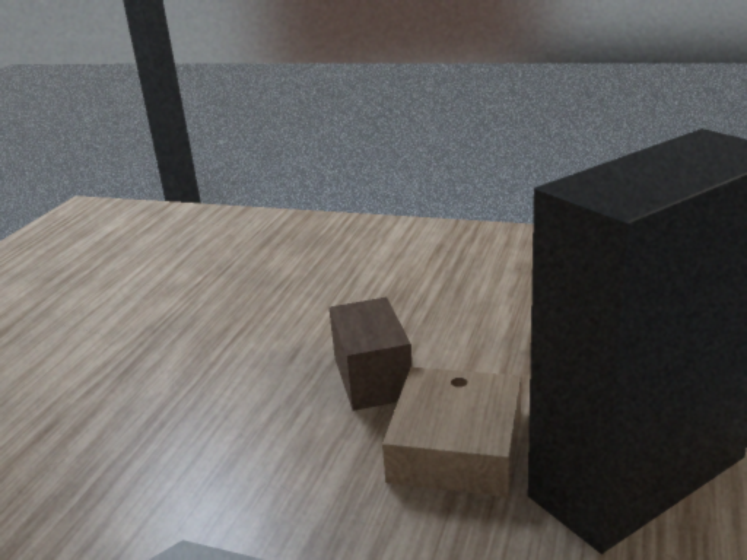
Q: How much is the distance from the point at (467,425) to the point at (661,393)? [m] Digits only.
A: 0.140
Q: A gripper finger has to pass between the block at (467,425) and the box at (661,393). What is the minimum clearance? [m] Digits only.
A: 0.012
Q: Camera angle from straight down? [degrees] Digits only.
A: 62
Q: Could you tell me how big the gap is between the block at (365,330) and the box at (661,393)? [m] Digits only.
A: 0.135
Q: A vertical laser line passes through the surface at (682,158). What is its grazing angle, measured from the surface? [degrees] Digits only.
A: 90
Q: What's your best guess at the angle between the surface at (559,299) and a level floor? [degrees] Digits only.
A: 90
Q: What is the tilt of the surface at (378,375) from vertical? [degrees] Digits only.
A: 0
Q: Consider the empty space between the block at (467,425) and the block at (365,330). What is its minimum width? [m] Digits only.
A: 0.004
